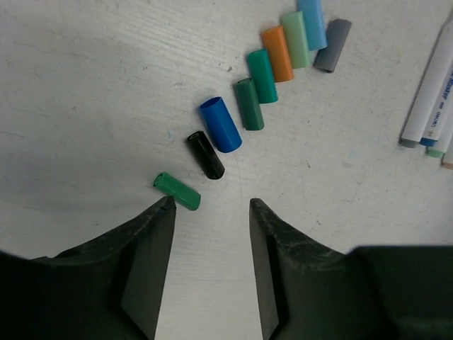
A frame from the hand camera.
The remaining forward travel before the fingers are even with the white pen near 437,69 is 0.112 m.
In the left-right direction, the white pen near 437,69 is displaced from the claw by 0.169 m right.
